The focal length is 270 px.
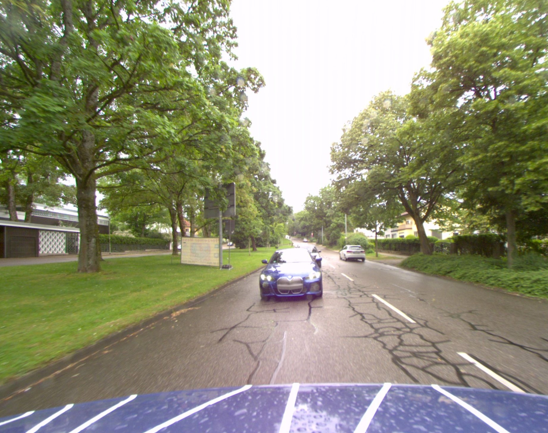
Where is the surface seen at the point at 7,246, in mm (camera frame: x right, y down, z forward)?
(-23721, 2875, 26359)

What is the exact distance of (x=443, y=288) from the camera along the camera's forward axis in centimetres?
929

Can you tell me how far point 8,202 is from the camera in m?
33.9

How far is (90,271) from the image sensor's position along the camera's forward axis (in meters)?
11.2

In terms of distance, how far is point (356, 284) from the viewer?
10.5 m

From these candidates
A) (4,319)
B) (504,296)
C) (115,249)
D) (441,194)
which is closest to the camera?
(4,319)

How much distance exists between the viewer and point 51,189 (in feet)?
95.9

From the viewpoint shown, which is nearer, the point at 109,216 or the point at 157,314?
the point at 157,314

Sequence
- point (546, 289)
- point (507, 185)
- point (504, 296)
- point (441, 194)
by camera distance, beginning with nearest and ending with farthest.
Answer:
point (546, 289) < point (504, 296) < point (507, 185) < point (441, 194)

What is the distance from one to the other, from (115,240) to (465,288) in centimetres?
4407

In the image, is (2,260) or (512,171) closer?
(512,171)

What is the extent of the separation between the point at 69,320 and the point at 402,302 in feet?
26.8

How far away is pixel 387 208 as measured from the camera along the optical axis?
20.9 m

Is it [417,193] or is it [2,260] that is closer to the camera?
[417,193]

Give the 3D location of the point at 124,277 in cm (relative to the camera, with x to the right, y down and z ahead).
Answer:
(-632, 263, 1194)

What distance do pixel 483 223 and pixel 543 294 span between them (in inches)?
731

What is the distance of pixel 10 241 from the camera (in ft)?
87.7

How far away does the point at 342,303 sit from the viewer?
7350mm

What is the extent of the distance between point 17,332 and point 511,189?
14.3m

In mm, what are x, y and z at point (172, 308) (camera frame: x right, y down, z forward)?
(-2650, 2450, 7211)

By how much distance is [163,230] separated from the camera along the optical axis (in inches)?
2791

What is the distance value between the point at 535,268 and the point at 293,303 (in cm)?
860

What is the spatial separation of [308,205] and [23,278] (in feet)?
164
